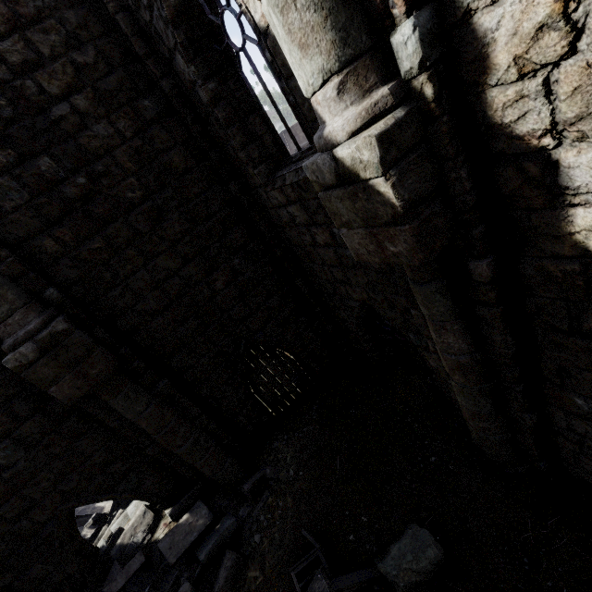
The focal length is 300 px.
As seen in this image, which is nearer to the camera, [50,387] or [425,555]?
[425,555]

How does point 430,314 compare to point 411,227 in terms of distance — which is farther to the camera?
point 430,314

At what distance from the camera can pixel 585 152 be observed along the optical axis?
6.21 feet

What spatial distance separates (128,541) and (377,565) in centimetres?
590

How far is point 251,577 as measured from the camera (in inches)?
222

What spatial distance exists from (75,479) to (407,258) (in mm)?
7782

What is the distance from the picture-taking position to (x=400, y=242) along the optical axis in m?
2.68

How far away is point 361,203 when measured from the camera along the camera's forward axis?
2.69 metres

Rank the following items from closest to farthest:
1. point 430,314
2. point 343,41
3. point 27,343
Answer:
1. point 343,41
2. point 430,314
3. point 27,343

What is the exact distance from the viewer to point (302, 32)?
2.13 metres

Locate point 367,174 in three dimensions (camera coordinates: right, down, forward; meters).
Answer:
(0.57, -0.97, 2.36)

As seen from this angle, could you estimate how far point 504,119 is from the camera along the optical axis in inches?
82.4

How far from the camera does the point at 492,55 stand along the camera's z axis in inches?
74.8

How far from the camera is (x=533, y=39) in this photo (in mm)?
1715

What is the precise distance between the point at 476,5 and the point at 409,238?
148cm

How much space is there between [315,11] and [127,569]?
942 centimetres

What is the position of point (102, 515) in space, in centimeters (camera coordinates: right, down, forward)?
(-632, 716, 965)

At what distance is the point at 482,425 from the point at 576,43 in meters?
4.67

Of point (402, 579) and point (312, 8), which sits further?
point (402, 579)

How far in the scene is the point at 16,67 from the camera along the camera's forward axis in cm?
459

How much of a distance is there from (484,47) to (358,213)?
137 centimetres

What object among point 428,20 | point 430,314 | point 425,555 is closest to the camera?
point 428,20

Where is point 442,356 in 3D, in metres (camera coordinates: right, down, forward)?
(2.04, 0.84, 4.12)
